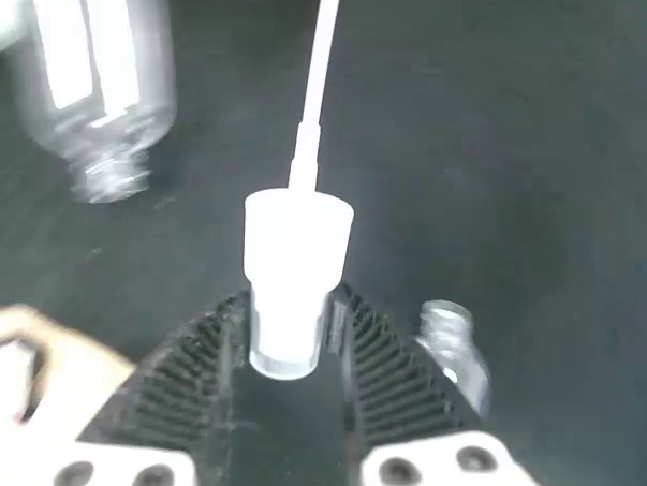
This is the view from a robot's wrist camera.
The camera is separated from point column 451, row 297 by 9.4 in.
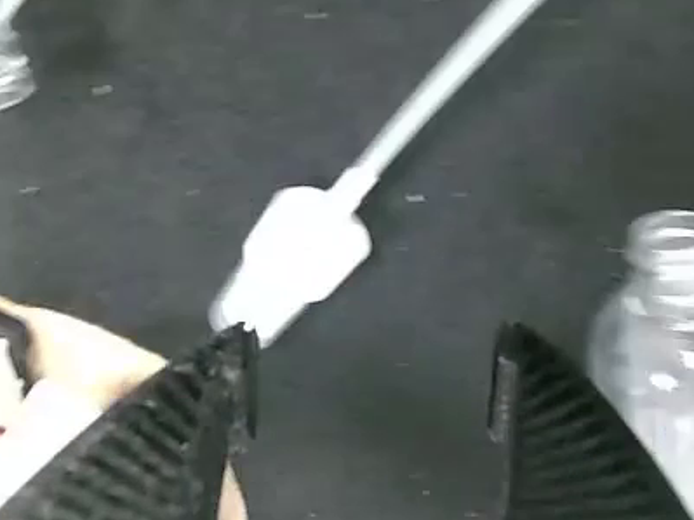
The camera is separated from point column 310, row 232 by 7.7 in.
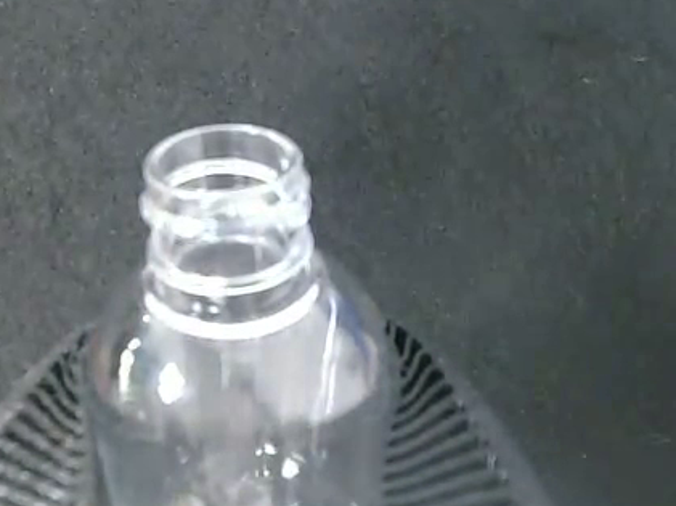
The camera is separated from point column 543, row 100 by 7.9 in.
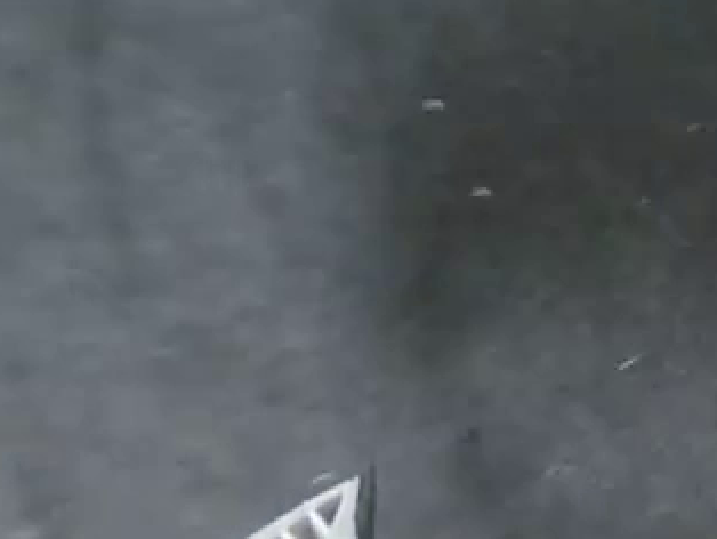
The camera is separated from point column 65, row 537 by 6.3 in.
